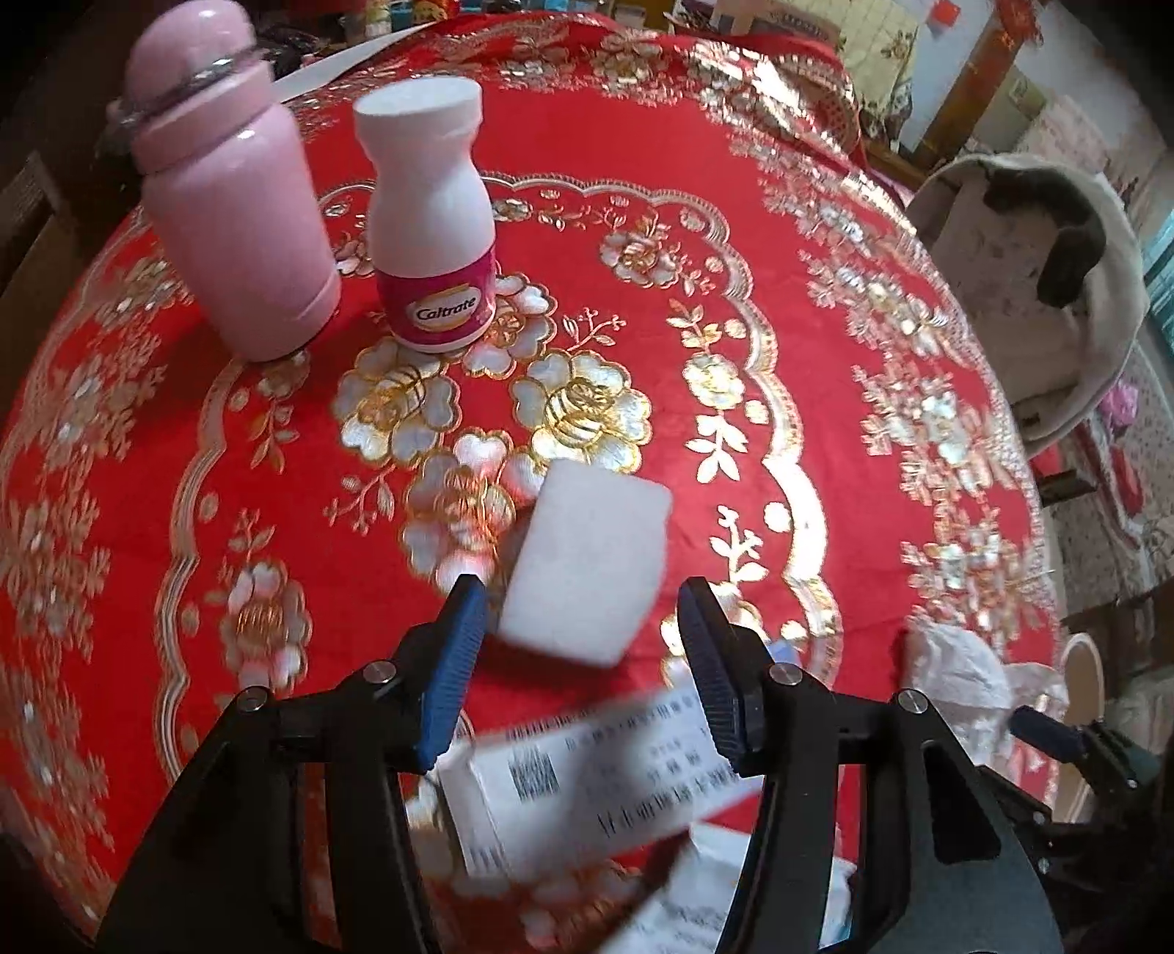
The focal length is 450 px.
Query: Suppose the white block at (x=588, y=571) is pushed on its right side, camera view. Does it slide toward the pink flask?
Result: Yes
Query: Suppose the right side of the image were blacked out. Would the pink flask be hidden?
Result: No
